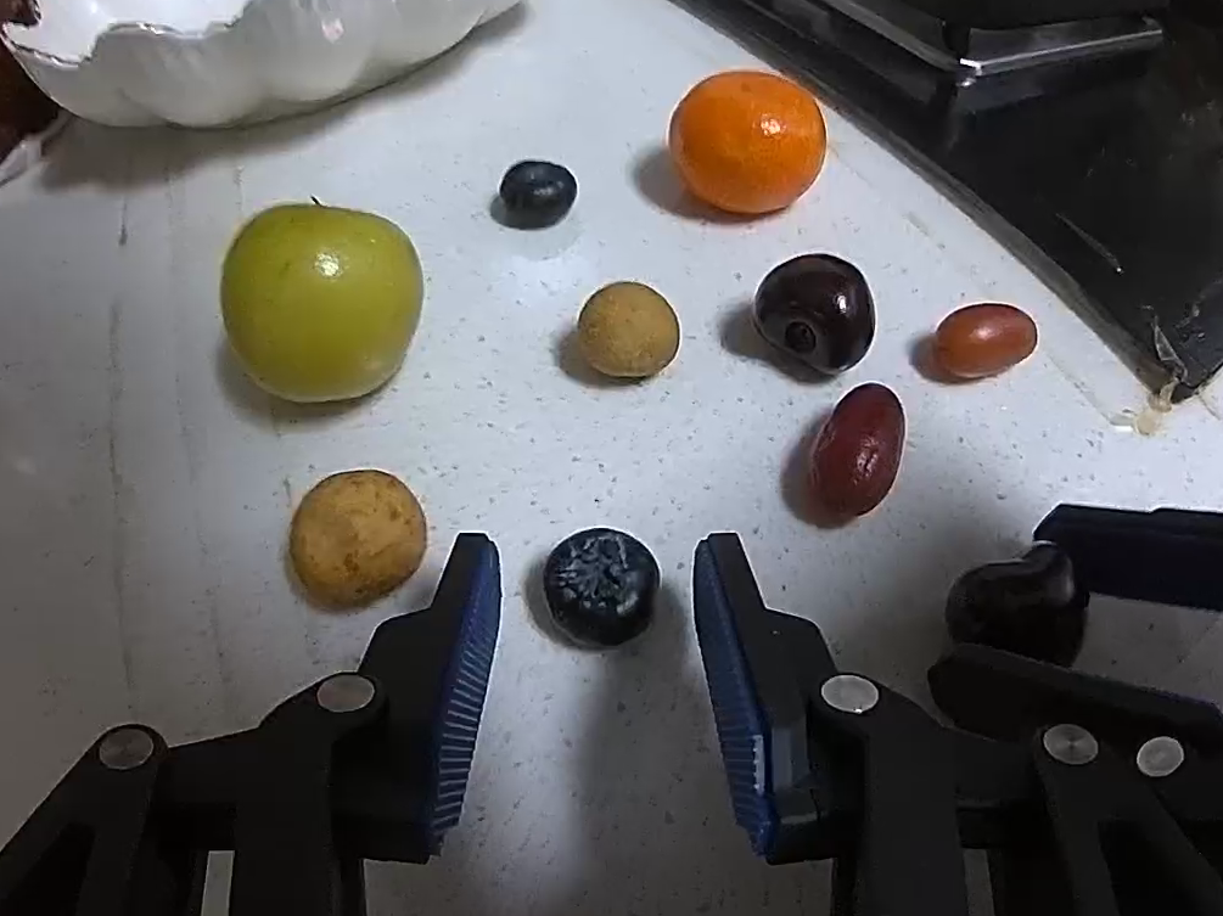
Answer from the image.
The gripper is over the big blueberry @ (600, 585) and must go to the green apple. Which way across the image should it move, left or right?
Left.

If the dark cherry @ (813, 314) were shoved to the right across the picture, would it head toward the edge or the middle?
The edge.

Which way would a fan aimed from the mandarin @ (749, 141) at the small red tomato @ (986, 340) push the air, left or right as seen by the camera?
Right.

If a scanner swept across the photo starting from its left edge, which would it reach first, the longan or the small red tomato @ (986, 340)?
The longan.

If you scanned the image starting at its right edge, which would you reach last, the green apple or the mandarin @ (749, 141)?
The green apple.

Suppose a robot drags the red date a little to the right. Relative to the image, is that toward the centre or away from the centre?
Away from the centre.

